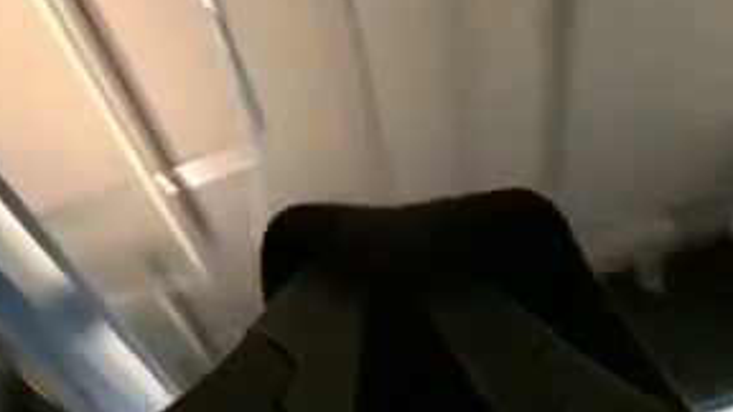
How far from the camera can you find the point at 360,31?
65.88 inches

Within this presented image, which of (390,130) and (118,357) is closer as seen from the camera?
(118,357)

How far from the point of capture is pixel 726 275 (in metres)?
2.86

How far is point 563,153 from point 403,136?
1.705ft

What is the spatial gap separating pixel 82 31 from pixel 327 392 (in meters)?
1.49

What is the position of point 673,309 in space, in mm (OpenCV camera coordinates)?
(980, 327, 2831)

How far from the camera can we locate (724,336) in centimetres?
278.9

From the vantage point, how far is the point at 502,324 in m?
0.08

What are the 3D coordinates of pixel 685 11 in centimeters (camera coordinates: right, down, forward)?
(74.3, -46.0, 198.7)

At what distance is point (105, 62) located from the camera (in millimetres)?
1502

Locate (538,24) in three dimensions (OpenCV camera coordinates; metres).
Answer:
(0.374, -0.404, 1.845)

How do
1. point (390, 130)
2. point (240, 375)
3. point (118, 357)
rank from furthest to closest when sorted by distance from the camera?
1. point (390, 130)
2. point (118, 357)
3. point (240, 375)

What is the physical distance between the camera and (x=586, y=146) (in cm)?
227.9

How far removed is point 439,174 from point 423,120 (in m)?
0.22

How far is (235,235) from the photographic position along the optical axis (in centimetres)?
206.1

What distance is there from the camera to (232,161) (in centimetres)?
184.4

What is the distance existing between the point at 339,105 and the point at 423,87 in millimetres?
198

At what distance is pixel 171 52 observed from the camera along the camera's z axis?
60.83 inches

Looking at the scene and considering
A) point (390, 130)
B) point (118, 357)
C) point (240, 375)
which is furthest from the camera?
point (390, 130)

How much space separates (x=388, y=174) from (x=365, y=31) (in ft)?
1.59

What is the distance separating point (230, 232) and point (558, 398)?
2.01 m

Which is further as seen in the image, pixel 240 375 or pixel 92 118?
pixel 92 118
